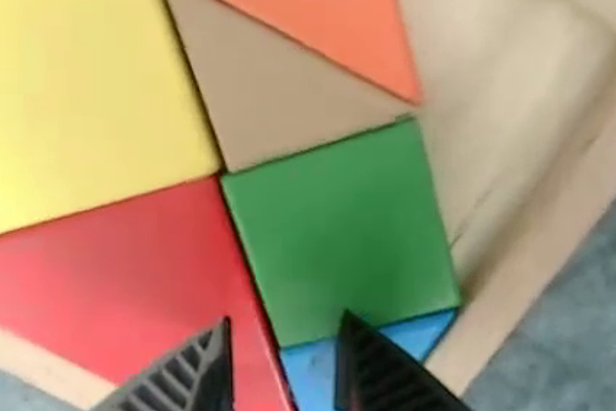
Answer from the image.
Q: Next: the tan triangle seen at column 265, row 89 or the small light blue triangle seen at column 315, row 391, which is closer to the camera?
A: the tan triangle
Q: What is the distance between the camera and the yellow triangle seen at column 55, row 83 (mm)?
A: around 105 millimetres
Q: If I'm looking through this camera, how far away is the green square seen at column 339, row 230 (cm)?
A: around 11.4 centimetres
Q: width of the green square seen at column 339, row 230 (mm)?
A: around 34 millimetres
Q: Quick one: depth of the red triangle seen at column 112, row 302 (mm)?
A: around 121 millimetres
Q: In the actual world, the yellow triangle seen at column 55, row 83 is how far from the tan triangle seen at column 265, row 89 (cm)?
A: around 3.3 centimetres
